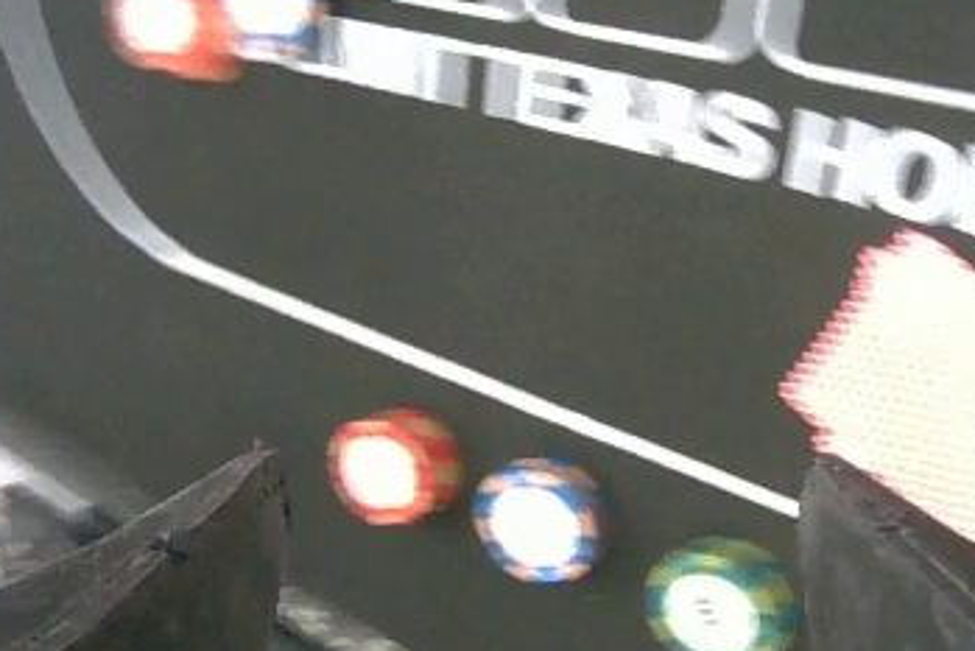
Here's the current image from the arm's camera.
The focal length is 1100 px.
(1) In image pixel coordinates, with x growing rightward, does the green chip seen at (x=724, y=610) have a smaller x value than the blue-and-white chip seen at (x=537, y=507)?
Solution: no
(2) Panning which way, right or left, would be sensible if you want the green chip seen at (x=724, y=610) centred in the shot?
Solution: right
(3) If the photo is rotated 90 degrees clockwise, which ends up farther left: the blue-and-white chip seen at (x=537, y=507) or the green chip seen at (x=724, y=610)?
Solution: the green chip
